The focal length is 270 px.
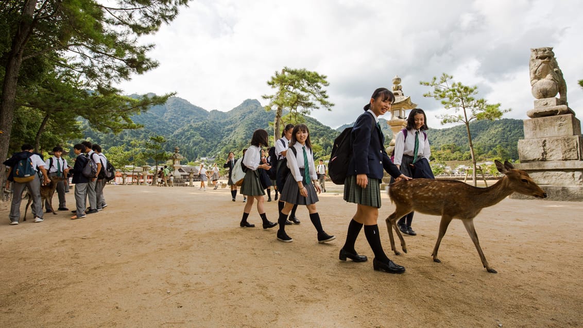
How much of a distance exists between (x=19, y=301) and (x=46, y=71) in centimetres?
1196

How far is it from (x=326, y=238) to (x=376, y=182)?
4.37 ft

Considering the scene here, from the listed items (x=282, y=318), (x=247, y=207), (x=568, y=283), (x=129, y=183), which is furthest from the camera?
(x=129, y=183)

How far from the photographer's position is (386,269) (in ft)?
8.74

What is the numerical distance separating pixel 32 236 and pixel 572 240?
27.3 ft

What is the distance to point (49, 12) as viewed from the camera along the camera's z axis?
344 inches

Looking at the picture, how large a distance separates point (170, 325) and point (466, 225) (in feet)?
9.60

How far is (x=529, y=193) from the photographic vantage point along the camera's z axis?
292 cm

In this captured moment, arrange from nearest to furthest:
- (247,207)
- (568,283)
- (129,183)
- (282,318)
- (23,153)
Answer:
(282,318)
(568,283)
(247,207)
(23,153)
(129,183)

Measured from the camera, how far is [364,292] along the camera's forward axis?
228 centimetres

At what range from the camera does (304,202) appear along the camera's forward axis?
367 cm

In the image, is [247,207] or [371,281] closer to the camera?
[371,281]

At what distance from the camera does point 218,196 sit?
1155cm

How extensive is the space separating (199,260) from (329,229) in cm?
241

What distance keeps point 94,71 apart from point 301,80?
45.6 feet

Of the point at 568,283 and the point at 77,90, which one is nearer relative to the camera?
the point at 568,283

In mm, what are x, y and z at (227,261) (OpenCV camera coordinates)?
(-724, 1113, 3070)

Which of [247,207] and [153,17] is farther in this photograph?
[153,17]

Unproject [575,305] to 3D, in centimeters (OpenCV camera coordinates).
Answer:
(215, 107, 204)

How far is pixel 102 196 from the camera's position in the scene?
26.2 ft

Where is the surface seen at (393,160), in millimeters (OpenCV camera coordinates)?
(1698, -60, 4504)

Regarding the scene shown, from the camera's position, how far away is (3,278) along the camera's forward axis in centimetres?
270

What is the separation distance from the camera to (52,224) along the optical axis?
5.57 meters
